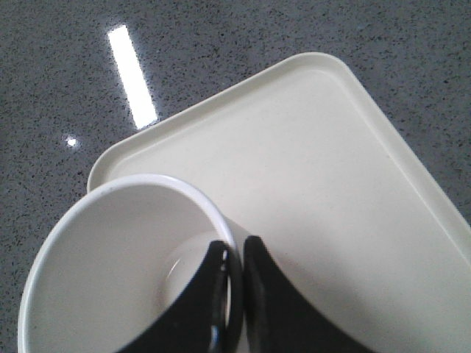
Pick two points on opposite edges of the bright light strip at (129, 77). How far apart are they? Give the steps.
True size ≈ 2.1 cm
Edge pixels: (121, 80), (142, 73)
Size in pixels = √((142 - 121)² + (80 - 73)²) = 22 px
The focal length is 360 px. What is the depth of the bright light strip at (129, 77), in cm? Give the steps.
Depth = focal length · true size / size in pixels = 360 · 2.1 / 22 = 34.4 cm
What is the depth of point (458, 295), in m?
0.205
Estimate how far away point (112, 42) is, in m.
0.366
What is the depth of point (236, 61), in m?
0.318
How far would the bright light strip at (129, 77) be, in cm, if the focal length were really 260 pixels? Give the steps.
Depth = focal length · true size / size in pixels = 260 · 2.1 / 22 = 24.8 cm
